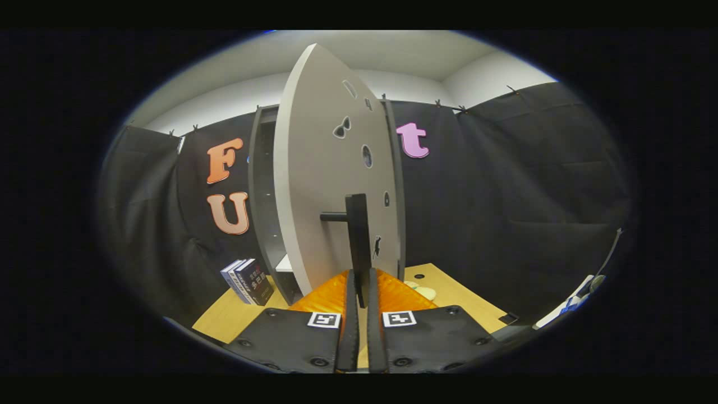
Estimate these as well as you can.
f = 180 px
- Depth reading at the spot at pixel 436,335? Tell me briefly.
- Looks like 4.7 cm.
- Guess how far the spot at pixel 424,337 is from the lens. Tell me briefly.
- 4.7 cm, roughly.
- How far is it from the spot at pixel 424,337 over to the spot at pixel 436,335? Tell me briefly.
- Close to 0.5 cm.
